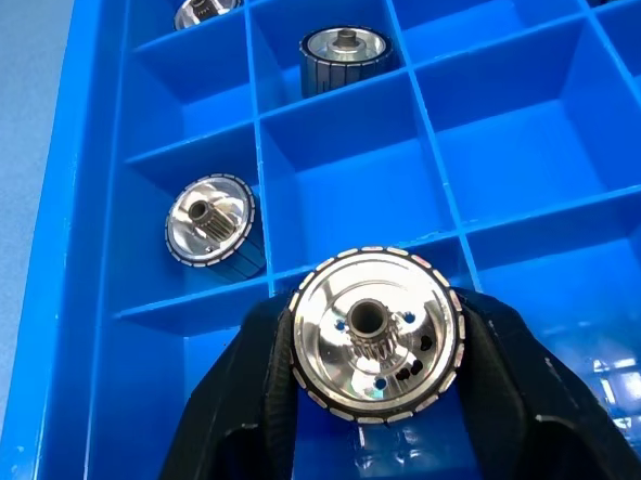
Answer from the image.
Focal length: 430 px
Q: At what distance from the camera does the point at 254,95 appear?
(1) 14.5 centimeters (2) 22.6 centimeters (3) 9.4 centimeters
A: (1)
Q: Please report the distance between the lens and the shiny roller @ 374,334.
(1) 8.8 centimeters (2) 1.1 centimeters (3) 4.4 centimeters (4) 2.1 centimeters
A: (1)
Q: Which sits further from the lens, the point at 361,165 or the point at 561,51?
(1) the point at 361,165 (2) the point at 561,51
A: (1)
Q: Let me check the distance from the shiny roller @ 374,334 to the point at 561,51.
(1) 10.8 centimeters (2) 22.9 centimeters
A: (1)
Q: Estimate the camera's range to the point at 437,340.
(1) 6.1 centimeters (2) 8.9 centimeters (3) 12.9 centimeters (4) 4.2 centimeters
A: (2)
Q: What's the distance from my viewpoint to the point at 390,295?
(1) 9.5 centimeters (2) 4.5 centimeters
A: (1)
